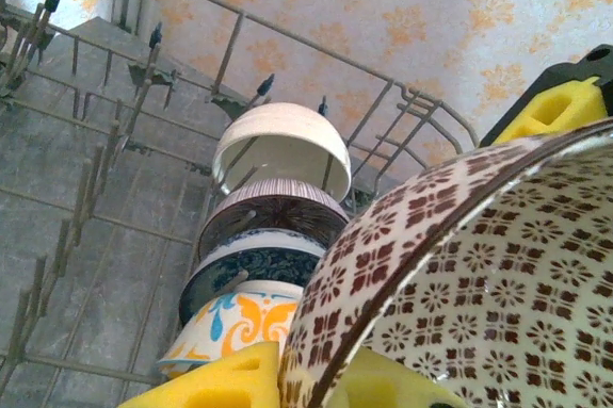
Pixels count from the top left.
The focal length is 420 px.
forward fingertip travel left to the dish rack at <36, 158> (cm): 27.5
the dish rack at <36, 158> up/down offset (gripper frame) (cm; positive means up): -5.3
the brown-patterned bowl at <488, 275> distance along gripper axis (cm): 3.9
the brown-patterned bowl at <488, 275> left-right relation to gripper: right
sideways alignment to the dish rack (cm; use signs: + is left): 23.2
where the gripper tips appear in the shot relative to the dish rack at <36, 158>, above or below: below
